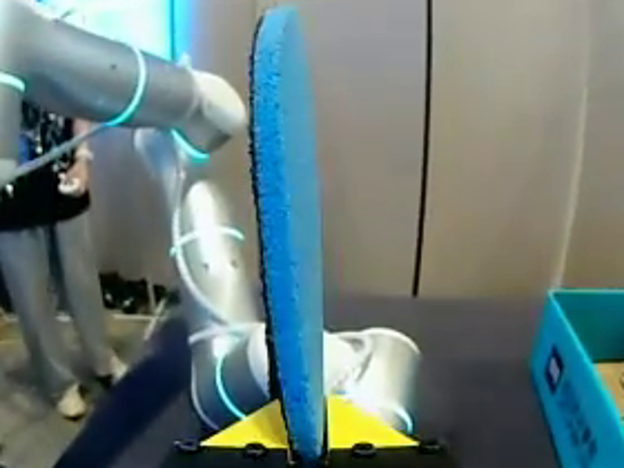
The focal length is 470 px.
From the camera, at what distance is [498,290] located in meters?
1.797

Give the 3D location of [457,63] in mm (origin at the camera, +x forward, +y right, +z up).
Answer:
(1464, 495, 577)

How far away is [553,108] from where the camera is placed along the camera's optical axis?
154.4cm

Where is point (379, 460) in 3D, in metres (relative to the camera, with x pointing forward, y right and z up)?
(0.085, 0.013, -0.045)

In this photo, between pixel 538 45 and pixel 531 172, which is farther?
pixel 531 172

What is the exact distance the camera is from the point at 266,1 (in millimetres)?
1776

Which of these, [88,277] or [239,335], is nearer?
[239,335]

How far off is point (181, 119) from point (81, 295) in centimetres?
122.6

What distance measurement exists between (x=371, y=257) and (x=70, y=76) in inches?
59.13

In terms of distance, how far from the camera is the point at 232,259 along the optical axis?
1.890 feet

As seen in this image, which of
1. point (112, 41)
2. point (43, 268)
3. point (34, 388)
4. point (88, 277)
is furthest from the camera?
point (34, 388)

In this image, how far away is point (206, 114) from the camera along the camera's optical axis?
0.616m

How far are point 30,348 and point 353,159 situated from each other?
54.25 inches

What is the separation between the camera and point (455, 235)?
168.8 cm

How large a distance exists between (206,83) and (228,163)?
1.490 m

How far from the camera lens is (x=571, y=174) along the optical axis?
1649 mm

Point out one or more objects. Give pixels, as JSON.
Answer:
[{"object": "insole", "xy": [286, 188]}]

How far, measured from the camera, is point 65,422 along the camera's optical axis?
1521mm
